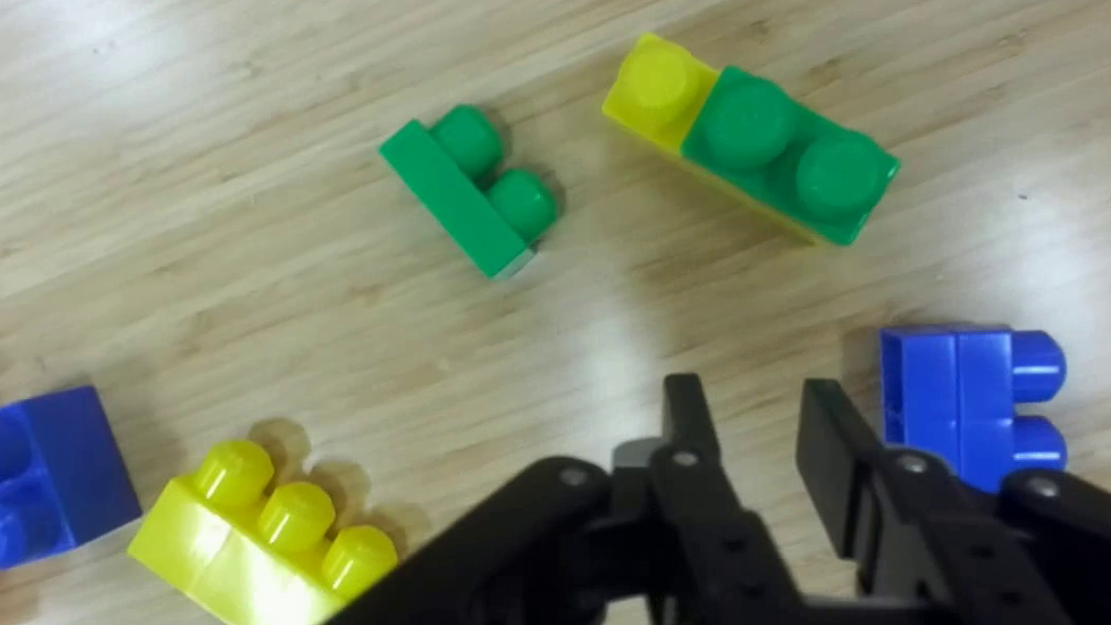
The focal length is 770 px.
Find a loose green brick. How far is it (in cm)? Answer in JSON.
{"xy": [456, 195], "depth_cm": 28.2}
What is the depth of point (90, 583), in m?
0.349
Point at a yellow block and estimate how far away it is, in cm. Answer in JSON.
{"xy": [653, 85], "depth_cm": 24.7}
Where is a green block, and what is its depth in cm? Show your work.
Pixel: (793, 153)
Edges: (704, 106), (874, 204)
Size in the image = √((874 − 704)² + (204 − 106)²) = 196 px
Actual size ≈ 5.9 cm
Distance = focal length × actual size / size in the image = 770 × 5.9 / 196 = 23.2 cm
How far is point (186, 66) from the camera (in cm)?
31.6
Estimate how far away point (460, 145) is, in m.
0.284
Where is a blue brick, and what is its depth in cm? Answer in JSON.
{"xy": [948, 394], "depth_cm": 27.4}
